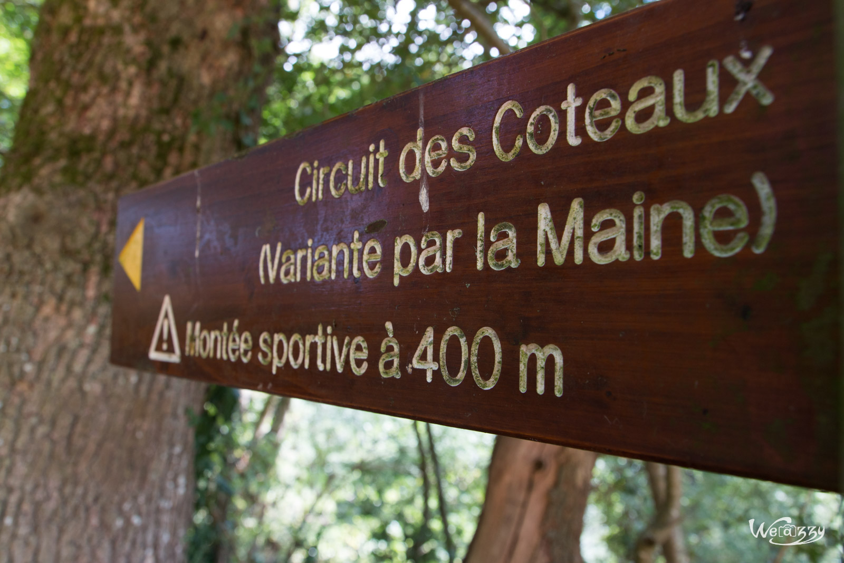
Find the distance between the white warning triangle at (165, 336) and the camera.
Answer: Roughly 52 centimeters.
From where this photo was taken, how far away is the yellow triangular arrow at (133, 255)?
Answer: Roughly 57 centimeters.
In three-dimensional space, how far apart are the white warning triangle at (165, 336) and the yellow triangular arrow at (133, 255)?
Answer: Roughly 10 centimeters.
